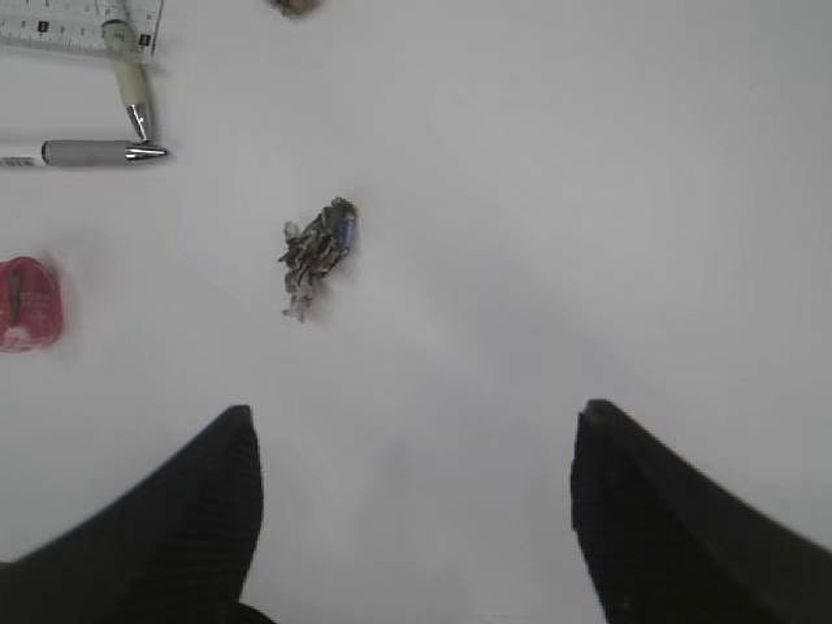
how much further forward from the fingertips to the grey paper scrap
6.1 inches.

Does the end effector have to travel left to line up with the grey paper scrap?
Yes.

